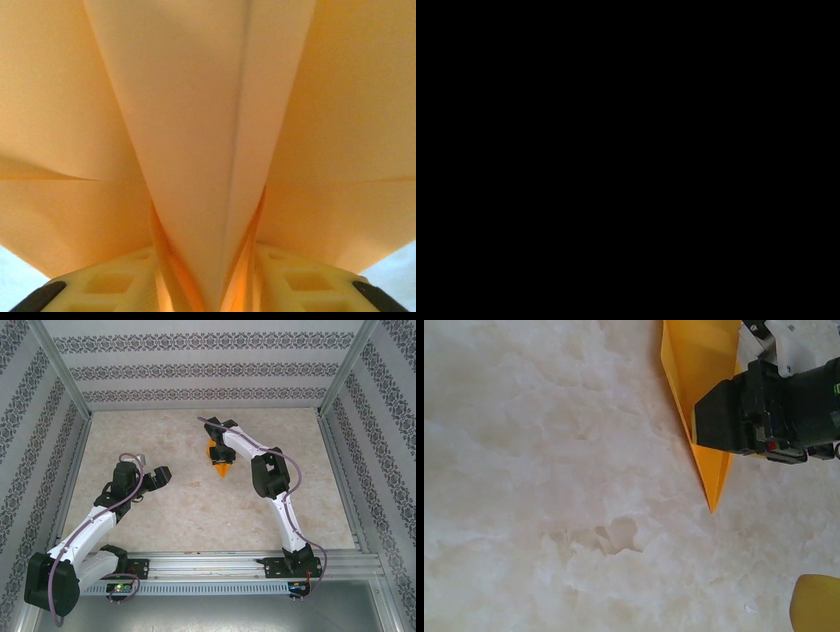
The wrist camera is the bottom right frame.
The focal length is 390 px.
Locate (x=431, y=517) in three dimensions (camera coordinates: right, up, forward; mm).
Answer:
(-109, -23, 203)

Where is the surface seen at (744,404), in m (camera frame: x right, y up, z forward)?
(0.084, 0.054, 0.293)

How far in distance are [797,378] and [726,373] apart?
7.8 cm

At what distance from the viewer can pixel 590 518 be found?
0.27 m

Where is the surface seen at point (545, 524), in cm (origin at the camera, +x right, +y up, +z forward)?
(-5.6, -3.2, 24.9)

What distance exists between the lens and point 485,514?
22.4 cm

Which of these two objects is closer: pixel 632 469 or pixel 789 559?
pixel 632 469

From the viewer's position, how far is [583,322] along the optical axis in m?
0.32

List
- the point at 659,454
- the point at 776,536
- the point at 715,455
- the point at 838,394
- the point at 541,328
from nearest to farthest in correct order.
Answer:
1. the point at 838,394
2. the point at 541,328
3. the point at 659,454
4. the point at 715,455
5. the point at 776,536

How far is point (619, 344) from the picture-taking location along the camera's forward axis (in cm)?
33.8

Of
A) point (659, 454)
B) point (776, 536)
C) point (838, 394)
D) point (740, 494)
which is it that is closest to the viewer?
point (838, 394)

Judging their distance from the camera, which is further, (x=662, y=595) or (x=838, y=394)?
(x=662, y=595)

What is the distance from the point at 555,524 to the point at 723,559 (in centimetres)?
17.6

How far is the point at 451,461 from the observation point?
217 mm

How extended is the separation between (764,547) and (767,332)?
0.698 ft

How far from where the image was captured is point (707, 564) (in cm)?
34.6

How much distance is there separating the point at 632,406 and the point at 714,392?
0.07m

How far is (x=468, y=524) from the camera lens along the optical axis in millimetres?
216

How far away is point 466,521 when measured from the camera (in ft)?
0.71

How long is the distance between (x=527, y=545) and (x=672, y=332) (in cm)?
24.4

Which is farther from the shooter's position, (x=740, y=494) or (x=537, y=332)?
(x=740, y=494)

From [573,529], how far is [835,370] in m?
0.21

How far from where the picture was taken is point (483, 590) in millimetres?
214
